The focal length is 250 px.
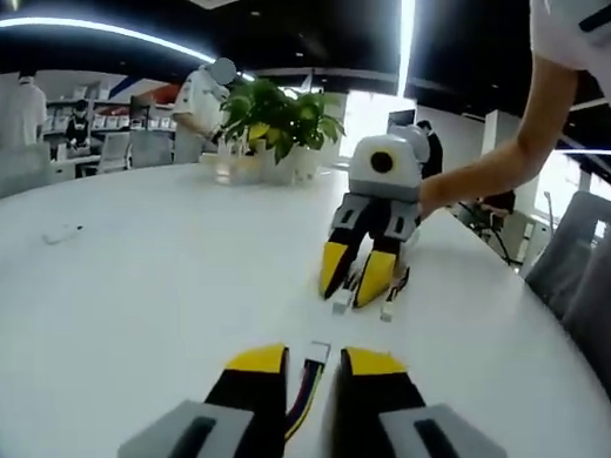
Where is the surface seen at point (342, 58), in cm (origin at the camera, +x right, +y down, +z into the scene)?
(65.7, -327.8, 389.0)

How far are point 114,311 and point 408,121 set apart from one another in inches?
120.47

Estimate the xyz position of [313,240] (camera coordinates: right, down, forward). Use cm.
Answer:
(0.9, 1.4, 31.1)

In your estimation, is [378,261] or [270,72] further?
[270,72]

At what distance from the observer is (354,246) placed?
223mm

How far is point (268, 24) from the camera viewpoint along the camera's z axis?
2.97 meters

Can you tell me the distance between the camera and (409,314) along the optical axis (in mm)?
175

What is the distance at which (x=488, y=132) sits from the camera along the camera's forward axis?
12.750 ft

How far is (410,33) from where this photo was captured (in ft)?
6.70

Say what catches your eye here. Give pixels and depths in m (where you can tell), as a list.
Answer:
- potted plant [279, 120]: 0.619 m
- small white connector [317, 351]
- white desk [159, 282]: 0.170 m
- small pale plug [341, 308]: 0.171 m

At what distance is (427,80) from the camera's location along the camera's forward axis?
12.242ft

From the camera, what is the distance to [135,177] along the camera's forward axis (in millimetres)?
633

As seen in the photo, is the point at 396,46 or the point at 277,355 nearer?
the point at 277,355

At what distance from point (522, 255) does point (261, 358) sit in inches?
169.22

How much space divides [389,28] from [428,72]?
1344 millimetres

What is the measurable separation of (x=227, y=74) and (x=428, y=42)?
3.15 metres

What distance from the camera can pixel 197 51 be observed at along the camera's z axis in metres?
3.54

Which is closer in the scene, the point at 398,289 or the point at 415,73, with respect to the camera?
the point at 398,289
